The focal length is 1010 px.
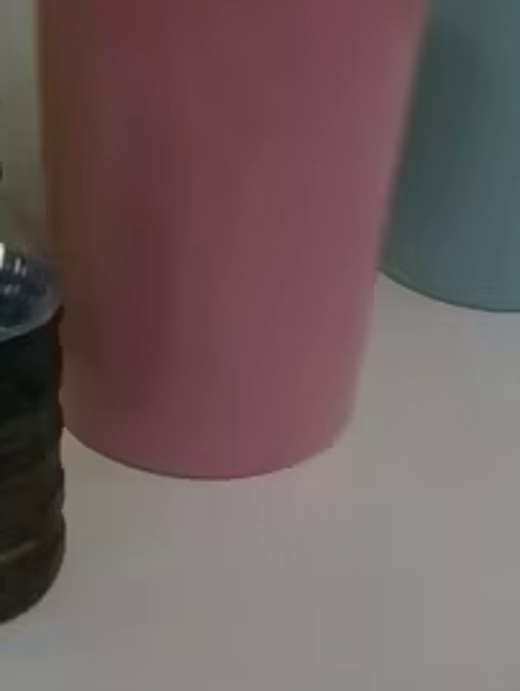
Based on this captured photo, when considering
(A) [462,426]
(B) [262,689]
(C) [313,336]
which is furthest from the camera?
(A) [462,426]

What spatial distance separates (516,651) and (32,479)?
183 millimetres

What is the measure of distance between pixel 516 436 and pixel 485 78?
0.194m

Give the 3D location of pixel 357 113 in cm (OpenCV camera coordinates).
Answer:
(3.7, -8.8, 37.7)

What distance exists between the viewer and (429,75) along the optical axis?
1.807 ft

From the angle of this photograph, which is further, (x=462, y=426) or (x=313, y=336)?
(x=462, y=426)

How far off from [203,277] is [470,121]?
226mm

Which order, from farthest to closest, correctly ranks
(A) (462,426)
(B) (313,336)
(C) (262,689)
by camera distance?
1. (A) (462,426)
2. (B) (313,336)
3. (C) (262,689)

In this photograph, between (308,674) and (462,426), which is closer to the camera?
(308,674)

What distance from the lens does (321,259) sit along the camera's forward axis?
1.335 feet

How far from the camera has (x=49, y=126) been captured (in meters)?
0.400

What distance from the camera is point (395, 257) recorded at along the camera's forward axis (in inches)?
24.29

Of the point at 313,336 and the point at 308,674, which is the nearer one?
the point at 308,674

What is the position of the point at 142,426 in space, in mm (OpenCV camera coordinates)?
(-50, 35, 440)

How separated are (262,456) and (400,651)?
0.387 ft

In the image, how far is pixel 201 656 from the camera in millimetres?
357

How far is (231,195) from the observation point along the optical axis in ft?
1.231

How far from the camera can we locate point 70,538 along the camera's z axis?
41.2 centimetres

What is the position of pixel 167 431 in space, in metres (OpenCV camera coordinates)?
(-0.039, 0.037, 0.437)

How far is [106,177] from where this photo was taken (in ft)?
1.261

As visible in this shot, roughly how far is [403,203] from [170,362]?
0.235m

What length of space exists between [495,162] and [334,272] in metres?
0.184

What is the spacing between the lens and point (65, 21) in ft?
1.198
